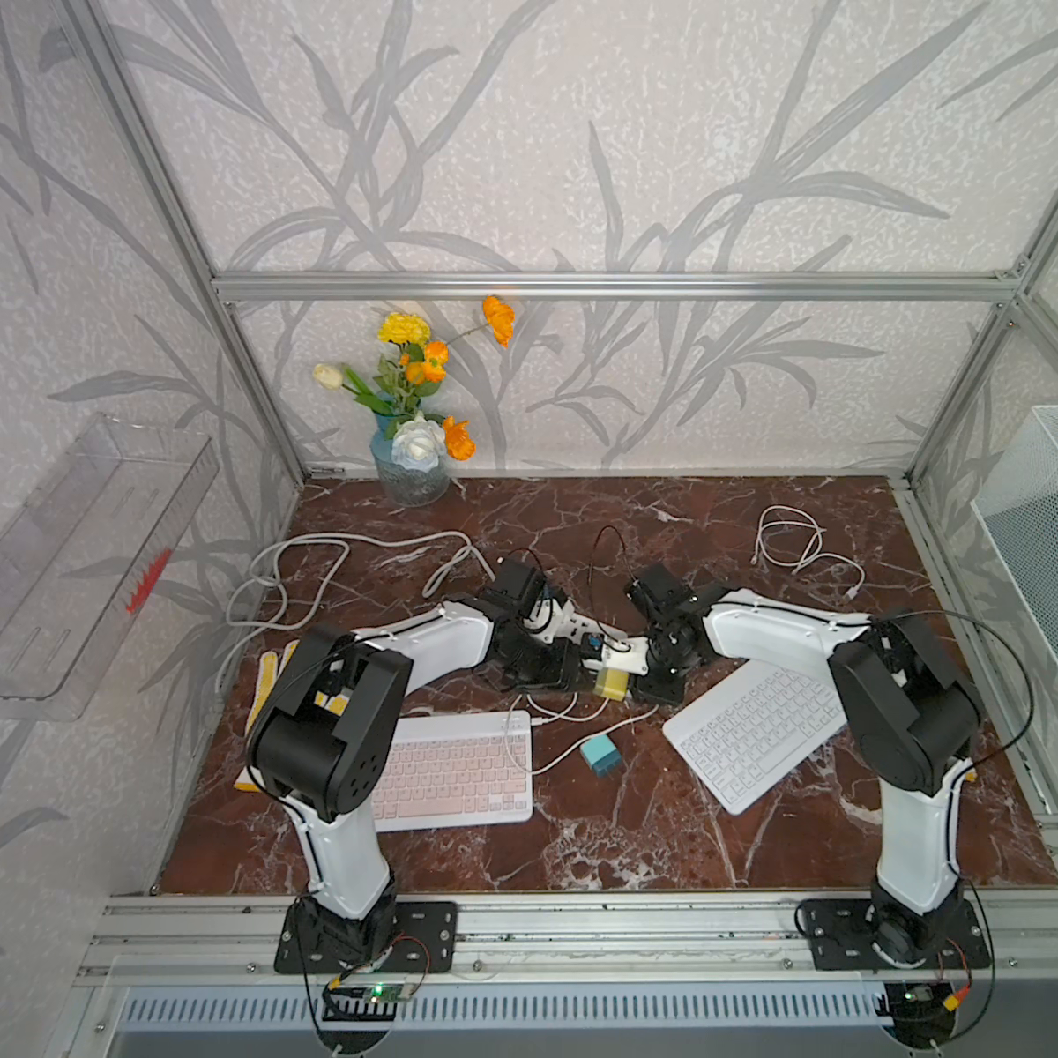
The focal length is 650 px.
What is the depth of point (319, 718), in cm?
51.8
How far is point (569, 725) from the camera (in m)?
0.921
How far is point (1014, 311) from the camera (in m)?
0.969
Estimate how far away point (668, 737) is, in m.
0.907
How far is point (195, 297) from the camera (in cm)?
94.7
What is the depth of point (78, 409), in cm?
73.8
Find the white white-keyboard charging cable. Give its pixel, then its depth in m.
(786, 538), 1.142 m
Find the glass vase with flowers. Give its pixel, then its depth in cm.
(413, 447), 89.9 cm
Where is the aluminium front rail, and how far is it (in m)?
(128, 941), 0.761 m
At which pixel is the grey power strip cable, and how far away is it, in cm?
(407, 531), 114.9 cm
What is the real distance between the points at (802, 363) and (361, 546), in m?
0.819
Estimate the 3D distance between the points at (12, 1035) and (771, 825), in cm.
84.6
